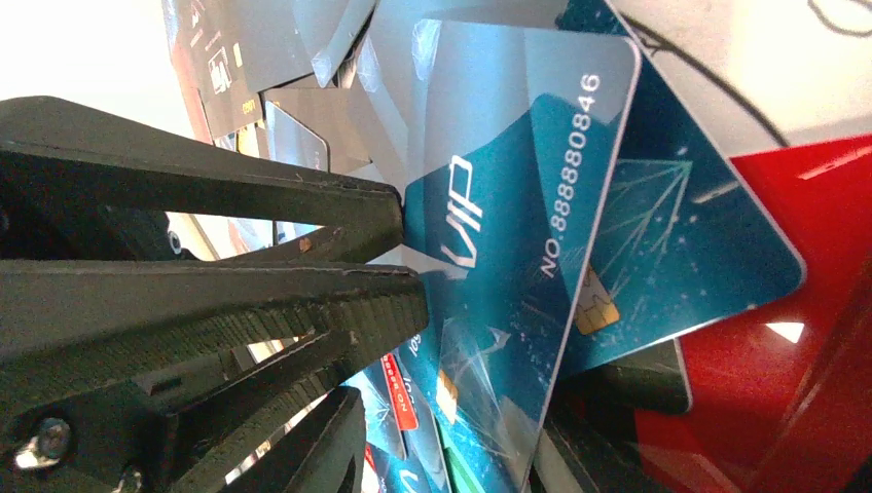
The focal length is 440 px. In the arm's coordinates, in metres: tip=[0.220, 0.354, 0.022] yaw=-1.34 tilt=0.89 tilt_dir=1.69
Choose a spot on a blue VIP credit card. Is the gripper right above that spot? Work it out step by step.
Blue VIP credit card: pixel (518, 107)
Where the gripper would land: (460, 399)
Error right in the image ≈ 0.016 m
Error up in the image ≈ 0.062 m
Image right, in the arm's axes = (cos(yaw), sin(yaw)) = (cos(-1.34), sin(-1.34)) = (0.229, -0.973)
Image up, in the arm's axes = (-sin(yaw), cos(yaw)) = (0.973, 0.229)
Move = error right × image right + error up × image up = 0.016 × (0.229, -0.973) + 0.062 × (0.973, 0.229) = (0.064, -0.001) m
Goal = tip + move = (0.220, 0.354) + (0.064, -0.001) = (0.284, 0.353) m
Length of the move = √(0.064² + (-0.001)²) = 0.064 m
Lined up (within 0.02 m)? 0.064 ≥ 0.02, so no
